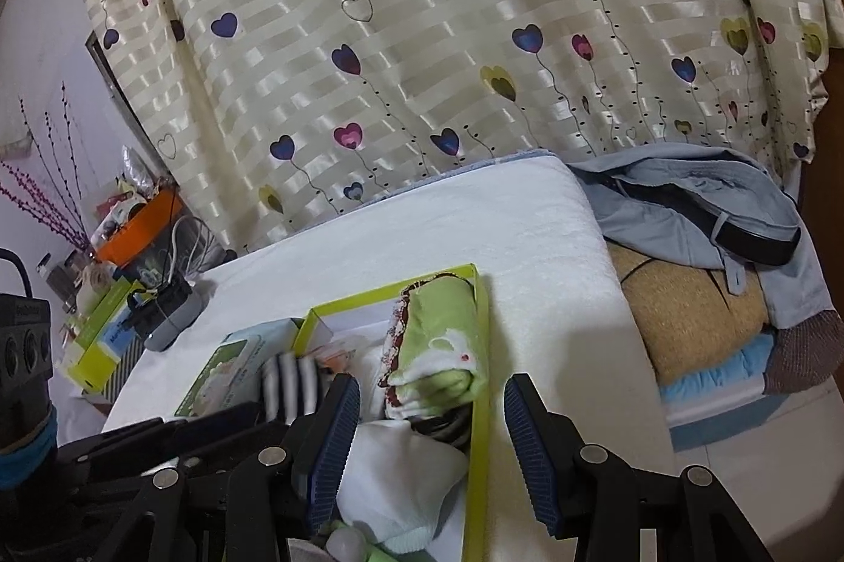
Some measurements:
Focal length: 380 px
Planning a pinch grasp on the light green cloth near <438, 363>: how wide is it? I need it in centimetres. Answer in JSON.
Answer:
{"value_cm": 5.0}
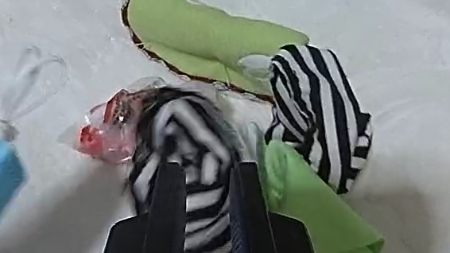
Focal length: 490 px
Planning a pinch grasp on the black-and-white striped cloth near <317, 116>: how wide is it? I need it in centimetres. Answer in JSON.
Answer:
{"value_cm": 4.1}
